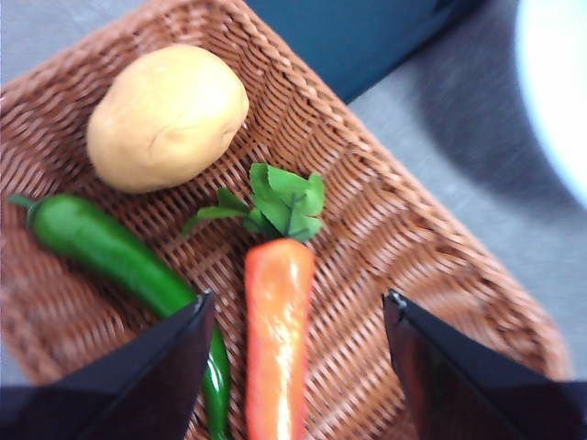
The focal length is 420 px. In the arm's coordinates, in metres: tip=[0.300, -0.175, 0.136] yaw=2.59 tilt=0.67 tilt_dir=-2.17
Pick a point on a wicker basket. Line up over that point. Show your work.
Wicker basket: at (388, 236)
Going straight down, the gripper lands at: (293, 326)
Gap right in the image ≈ 0.053 m
Gap up in the image ≈ 0.048 m
Image right, in the arm's axes = (cos(yaw), sin(yaw)) = (cos(2.59), sin(2.59)) = (-0.852, 0.524)
Image up, in the arm's axes = (-sin(yaw), cos(yaw)) = (-0.524, -0.852)
Move = gap right · image right + gap up · image up = 0.053 · (-0.852, 0.524) + 0.048 · (-0.524, -0.852) = (-0.070, -0.013) m
Goal = tip + move = (0.300, -0.175) + (-0.070, -0.013) = (0.230, -0.188) m
Length of the move = √((-0.070)² + (-0.013)²) = 0.071 m
Lined up before the move (within 0.02 m)? 0.071 ≥ 0.02, so no
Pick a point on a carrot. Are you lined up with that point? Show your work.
Carrot: at (288, 201)
Going straight down, the gripper lands at: (293, 326)
Gap right in the image ≈ -0.003 m
Gap up in the image ≈ 0.065 m
Image right, in the arm's axes = (cos(yaw), sin(yaw)) = (cos(2.59), sin(2.59)) = (-0.852, 0.524)
Image up, in the arm's axes = (-sin(yaw), cos(yaw)) = (-0.524, -0.852)
Move = gap right · image right + gap up · image up = -0.003 · (-0.852, 0.524) + 0.065 · (-0.524, -0.852) = (-0.032, -0.057) m
Goal = tip + move = (0.300, -0.175) + (-0.032, -0.057) = (0.268, -0.232) m
Length of the move = √((-0.032)² + (-0.057)²) = 0.065 m
Lined up (within 0.02 m)? 0.065 ≥ 0.02, so no
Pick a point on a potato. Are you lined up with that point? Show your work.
Potato: at (174, 109)
Going straight down, the gripper lands at: (293, 326)
Gap right in the image ≈ -0.061 m
Gap up in the image ≈ 0.102 m
Image right, in the arm's axes = (cos(yaw), sin(yaw)) = (cos(2.59), sin(2.59)) = (-0.852, 0.524)
Image up, in the arm's axes = (-sin(yaw), cos(yaw)) = (-0.524, -0.852)
Move = gap right · image right + gap up · image up = -0.061 · (-0.852, 0.524) + 0.102 · (-0.524, -0.852) = (-0.001, -0.119) m
Goal = tip + move = (0.300, -0.175) + (-0.001, -0.119) = (0.299, -0.294) m
Length of the move = √((-0.001)² + (-0.119)²) = 0.119 m
Lined up (within 0.02 m)? 0.119 ≥ 0.02, so no
